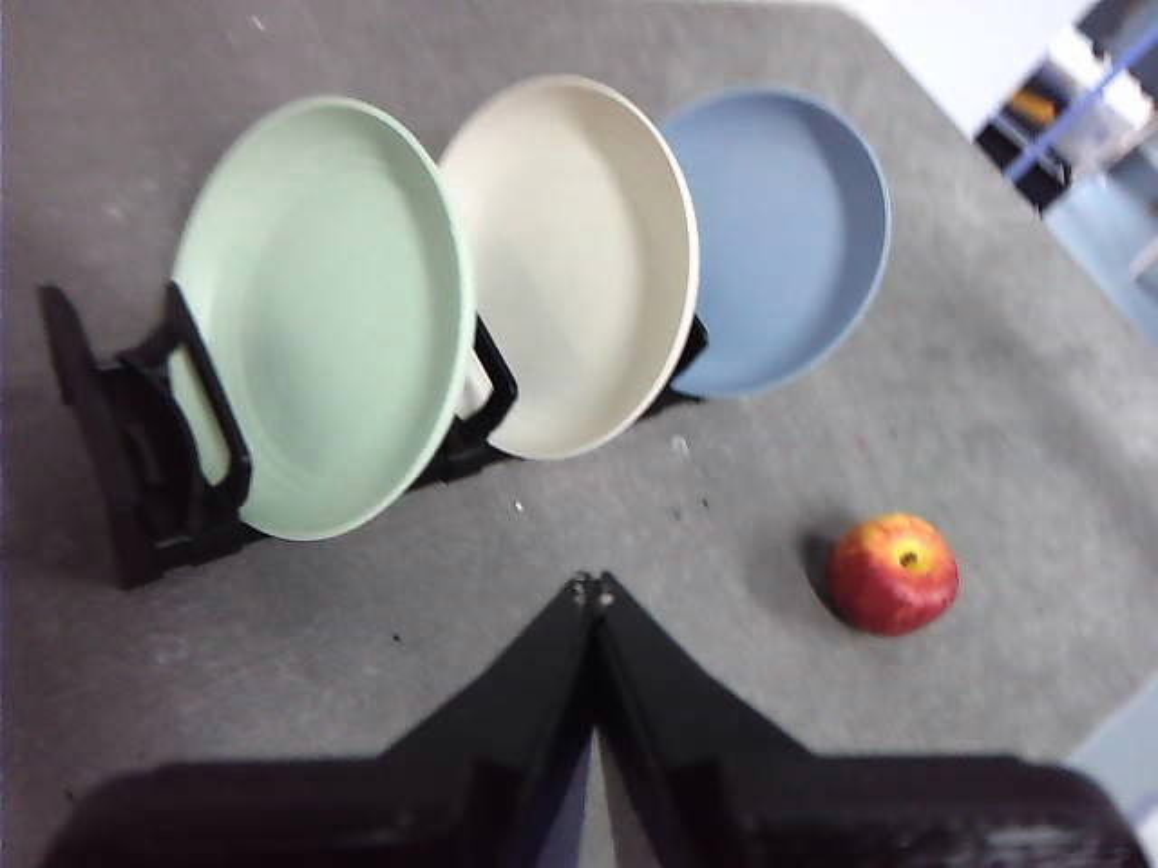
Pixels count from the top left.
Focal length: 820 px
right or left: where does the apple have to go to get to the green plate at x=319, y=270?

left

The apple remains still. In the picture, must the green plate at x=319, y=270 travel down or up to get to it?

down

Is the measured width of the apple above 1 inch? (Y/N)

Y

